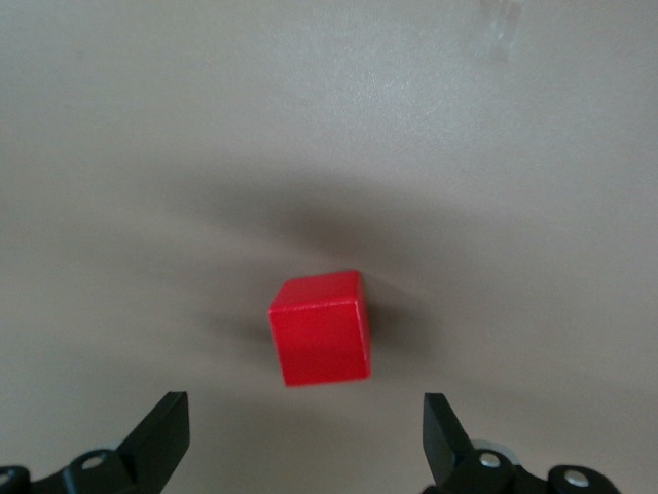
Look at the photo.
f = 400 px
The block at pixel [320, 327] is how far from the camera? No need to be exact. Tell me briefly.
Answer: Approximately 8 inches.
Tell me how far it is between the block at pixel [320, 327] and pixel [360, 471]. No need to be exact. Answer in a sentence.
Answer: It comes to 6 inches.
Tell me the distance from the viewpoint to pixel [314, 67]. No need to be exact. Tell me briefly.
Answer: Estimated at 9 inches.
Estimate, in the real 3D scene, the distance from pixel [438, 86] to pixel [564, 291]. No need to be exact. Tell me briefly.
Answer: Roughly 6 inches.
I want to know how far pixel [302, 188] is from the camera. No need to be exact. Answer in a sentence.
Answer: The camera is 9 inches from pixel [302, 188].
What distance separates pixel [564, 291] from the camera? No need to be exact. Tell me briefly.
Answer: Roughly 10 inches.
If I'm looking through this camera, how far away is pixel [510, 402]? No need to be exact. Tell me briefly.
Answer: Approximately 11 inches.
